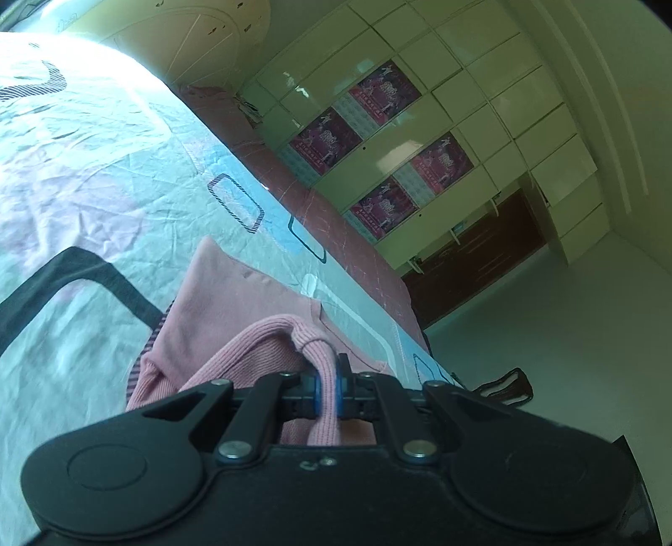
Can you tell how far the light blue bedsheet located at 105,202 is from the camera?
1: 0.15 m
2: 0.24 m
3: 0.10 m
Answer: 2
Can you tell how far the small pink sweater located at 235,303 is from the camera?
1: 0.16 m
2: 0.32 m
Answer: 2
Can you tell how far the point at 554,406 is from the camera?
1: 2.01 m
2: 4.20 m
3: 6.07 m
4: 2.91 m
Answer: 1
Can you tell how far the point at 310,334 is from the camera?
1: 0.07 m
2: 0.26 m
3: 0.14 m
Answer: 3
